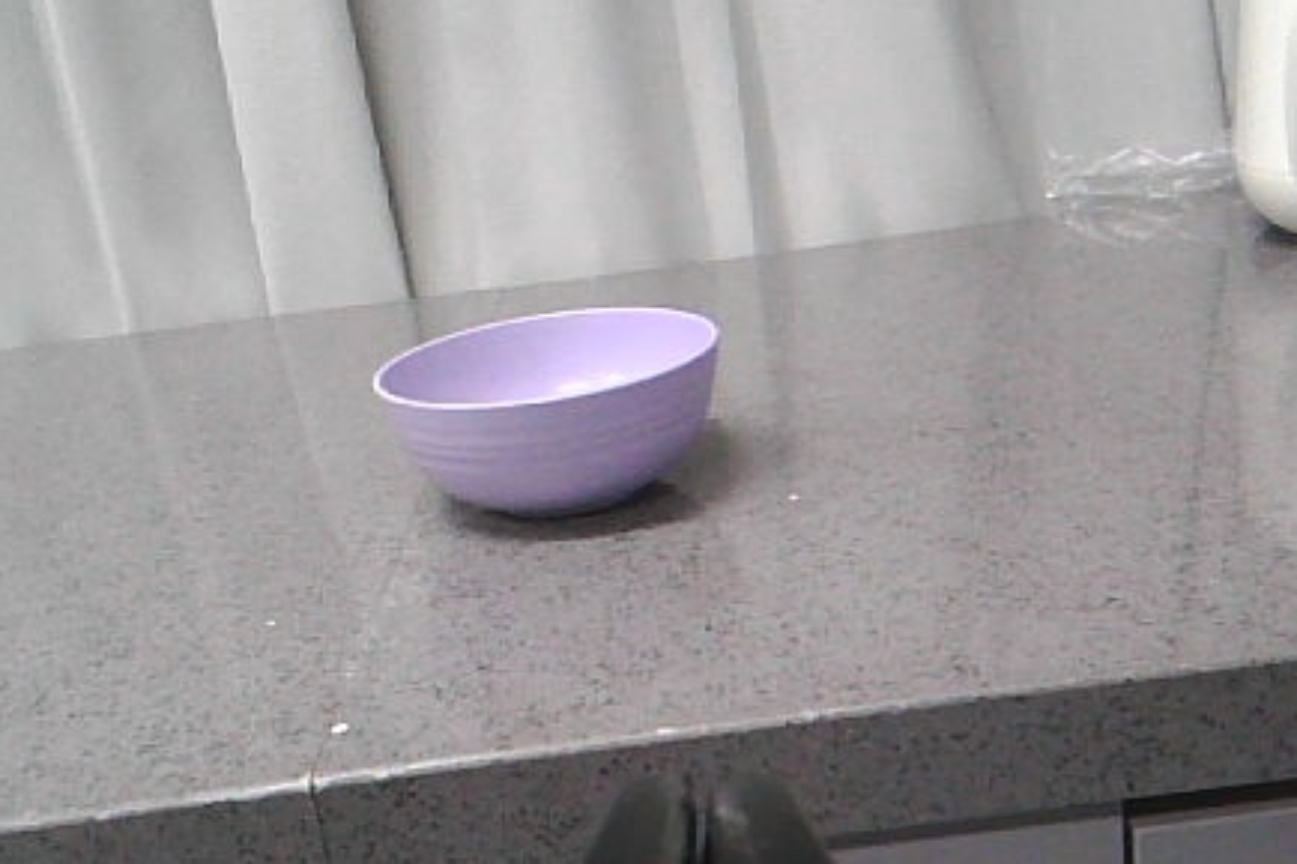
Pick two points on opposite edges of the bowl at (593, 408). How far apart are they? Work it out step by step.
True span ~ 11.5 cm
Edges: (398, 431), (709, 396)
Span in the image = sqrt((709 - 398)**2 + (431 - 396)**2) = 313 px
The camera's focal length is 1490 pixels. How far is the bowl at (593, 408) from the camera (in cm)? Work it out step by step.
Distance = focal length * true span / span in the image = 1490 * 11.5 / 313 = 54.7 cm
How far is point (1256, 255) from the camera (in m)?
0.82
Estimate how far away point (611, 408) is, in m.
0.52
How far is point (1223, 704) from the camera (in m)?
0.41
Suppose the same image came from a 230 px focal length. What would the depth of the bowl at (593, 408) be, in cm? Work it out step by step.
Distance = focal length * true span / span in the image = 230 * 11.5 / 313 = 8.5 cm
